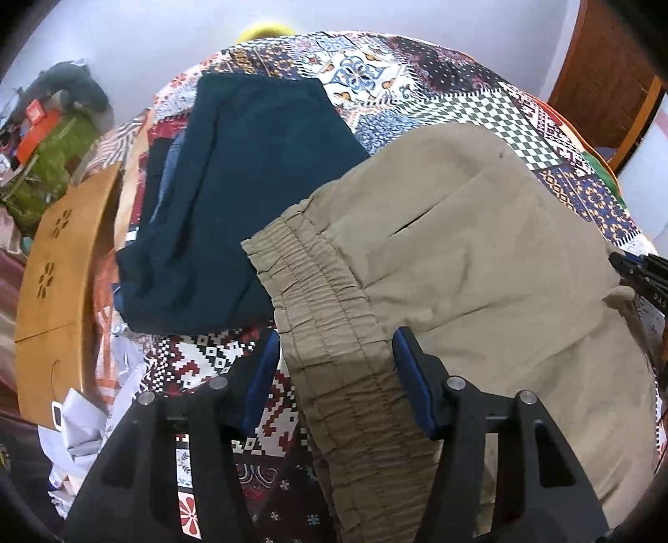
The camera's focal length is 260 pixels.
Is the patchwork bedspread near [376, 79] nearer to the camera than the surface at [462, 240], or the other way round?
Pretty sure it's the surface at [462, 240].
Estimate depth: the surface at [418, 348]. In centimeters, please.
Its depth is about 9.4cm.
I'm trying to tell which is farther from the camera, the surface at [454, 117] or the surface at [495, 374].
The surface at [454, 117], I'd say.
hey which is further back, the surface at [347, 165] or the surface at [410, 242]
Farther: the surface at [347, 165]
how about the surface at [220, 330], is it farther than 40cm from the camera
No.
